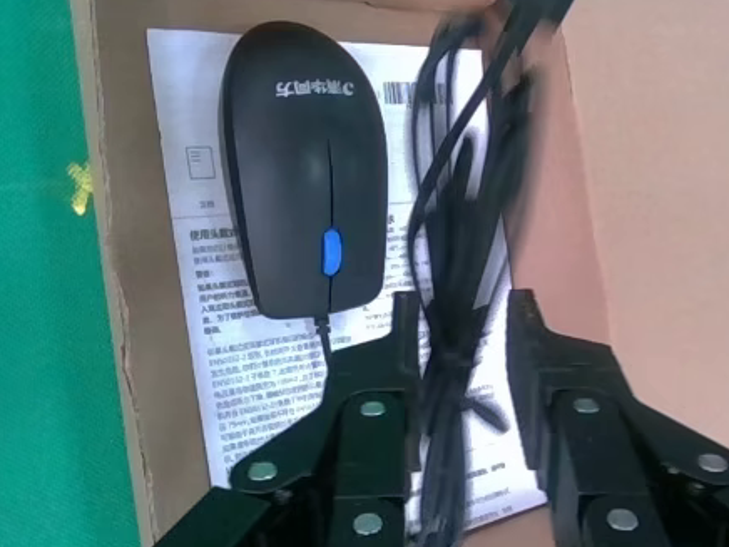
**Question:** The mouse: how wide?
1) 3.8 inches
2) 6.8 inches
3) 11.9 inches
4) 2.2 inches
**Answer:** 4) 2.2 inches

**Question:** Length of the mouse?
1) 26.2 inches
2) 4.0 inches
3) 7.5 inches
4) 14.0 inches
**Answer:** 2) 4.0 inches

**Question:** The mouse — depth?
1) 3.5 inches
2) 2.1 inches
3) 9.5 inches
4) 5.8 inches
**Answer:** 3) 9.5 inches

